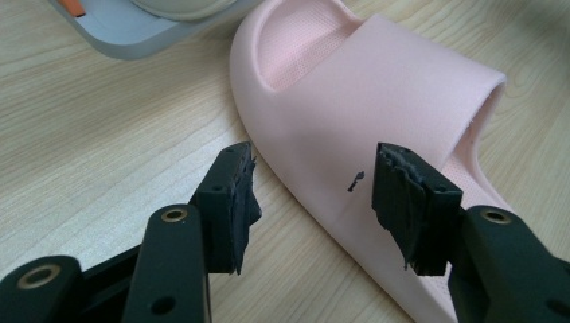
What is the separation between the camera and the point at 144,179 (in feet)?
0.489

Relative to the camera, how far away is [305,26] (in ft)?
0.590

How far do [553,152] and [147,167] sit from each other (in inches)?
12.39

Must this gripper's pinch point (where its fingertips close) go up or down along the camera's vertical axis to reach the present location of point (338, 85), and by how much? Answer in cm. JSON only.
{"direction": "up", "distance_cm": 3.8}

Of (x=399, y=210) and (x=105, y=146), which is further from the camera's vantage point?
(x=105, y=146)

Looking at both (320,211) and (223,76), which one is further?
(223,76)

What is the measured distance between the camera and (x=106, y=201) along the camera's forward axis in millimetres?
141

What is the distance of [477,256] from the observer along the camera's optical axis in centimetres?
6.1

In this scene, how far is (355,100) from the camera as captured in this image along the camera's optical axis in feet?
0.435

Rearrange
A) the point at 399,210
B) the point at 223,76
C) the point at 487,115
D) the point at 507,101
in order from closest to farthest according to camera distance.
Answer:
the point at 399,210 < the point at 487,115 < the point at 223,76 < the point at 507,101

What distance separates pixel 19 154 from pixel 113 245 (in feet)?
0.209

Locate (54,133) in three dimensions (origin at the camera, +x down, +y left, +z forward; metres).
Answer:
(-0.014, 0.116, 0.146)

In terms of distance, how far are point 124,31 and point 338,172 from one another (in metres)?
0.144

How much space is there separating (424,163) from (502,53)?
28.1 cm

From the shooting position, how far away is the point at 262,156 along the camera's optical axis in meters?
0.164

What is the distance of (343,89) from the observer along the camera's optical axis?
13.6 cm

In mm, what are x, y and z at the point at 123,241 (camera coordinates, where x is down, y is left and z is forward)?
(37, 76, 136)

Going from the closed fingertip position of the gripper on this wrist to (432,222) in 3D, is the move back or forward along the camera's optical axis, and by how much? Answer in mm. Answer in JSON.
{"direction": "back", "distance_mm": 39}

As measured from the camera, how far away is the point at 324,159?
5.46 inches

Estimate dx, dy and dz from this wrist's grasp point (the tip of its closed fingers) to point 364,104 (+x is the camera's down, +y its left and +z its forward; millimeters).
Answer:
(-28, -26, 19)

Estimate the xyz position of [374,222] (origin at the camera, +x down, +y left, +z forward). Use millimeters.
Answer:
(26, -38, 125)

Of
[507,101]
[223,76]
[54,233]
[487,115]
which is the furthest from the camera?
[507,101]

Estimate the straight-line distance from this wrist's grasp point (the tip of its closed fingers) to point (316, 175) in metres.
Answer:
0.034

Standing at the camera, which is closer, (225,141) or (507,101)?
(225,141)

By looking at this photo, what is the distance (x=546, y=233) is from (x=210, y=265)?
9.86 inches

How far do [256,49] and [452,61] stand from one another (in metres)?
0.095

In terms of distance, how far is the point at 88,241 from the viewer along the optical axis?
13.2 cm
